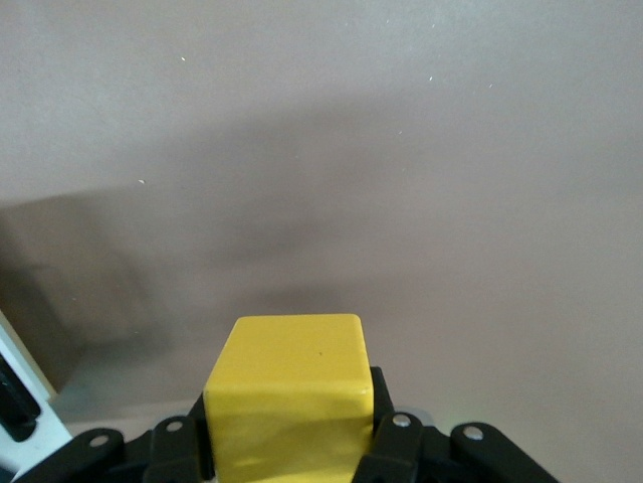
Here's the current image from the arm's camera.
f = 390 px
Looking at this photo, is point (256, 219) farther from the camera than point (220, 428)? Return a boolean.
true
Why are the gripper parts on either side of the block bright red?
They aren't red; the gripper parts beside the block are black.
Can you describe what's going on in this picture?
A bright yellow block with rounded edges sits at the bottom of the view, between black gripper parts fitted with metal screws. Behind it is a mostly bare, grayish surface with a few tiny pale specks and soft shadows. Part of a pale object with a black piece on it shows at the lower left.
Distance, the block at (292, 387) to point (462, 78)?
about 0.358 m
